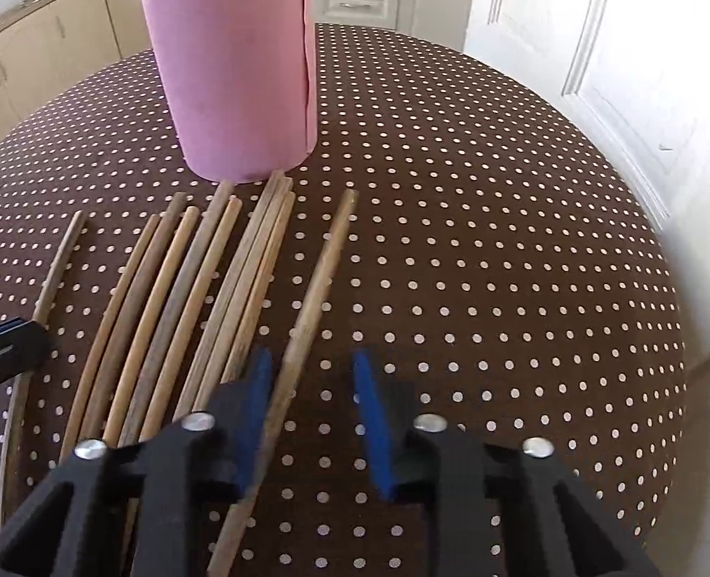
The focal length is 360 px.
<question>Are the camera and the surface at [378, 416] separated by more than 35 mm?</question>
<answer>Yes</answer>
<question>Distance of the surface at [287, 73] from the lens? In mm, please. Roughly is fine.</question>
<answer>135 mm</answer>
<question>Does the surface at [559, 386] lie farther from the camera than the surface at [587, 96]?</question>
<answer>No</answer>
